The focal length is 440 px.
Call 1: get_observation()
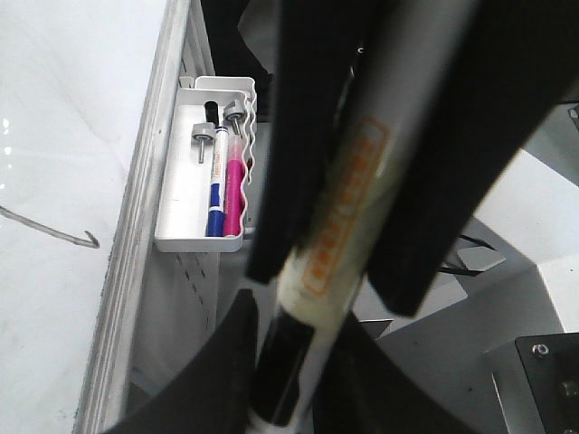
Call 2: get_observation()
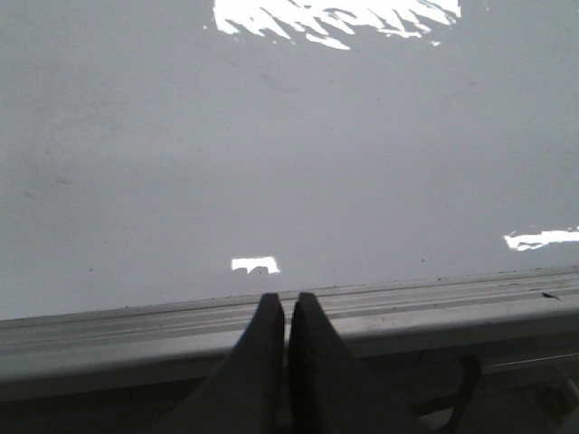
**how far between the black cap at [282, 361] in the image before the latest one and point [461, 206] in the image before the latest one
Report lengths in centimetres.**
Approximately 4.5 centimeters.

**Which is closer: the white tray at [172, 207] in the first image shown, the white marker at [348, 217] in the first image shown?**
The white marker.

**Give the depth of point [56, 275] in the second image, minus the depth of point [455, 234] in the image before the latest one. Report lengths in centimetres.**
11.2 centimeters.

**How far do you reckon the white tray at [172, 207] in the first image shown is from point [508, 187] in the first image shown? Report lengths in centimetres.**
Approximately 32.6 centimeters.

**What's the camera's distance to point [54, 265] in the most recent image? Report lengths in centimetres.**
Approximately 18.5 centimeters.

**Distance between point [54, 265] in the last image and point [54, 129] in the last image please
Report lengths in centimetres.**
Approximately 6.0 centimeters.

